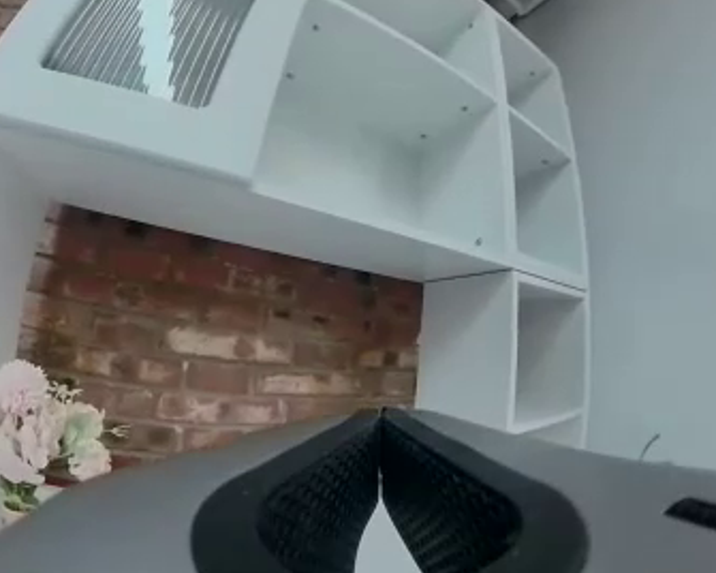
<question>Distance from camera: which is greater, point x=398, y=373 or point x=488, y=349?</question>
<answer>Point x=398, y=373.</answer>
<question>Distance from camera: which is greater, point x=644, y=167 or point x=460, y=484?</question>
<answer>Point x=644, y=167.</answer>
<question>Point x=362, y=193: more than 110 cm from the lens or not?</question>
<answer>No.</answer>
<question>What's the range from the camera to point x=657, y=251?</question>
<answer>73.1 cm.</answer>
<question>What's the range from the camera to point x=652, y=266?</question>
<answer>74.0 cm.</answer>
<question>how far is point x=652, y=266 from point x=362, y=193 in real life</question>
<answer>86.7 cm.</answer>
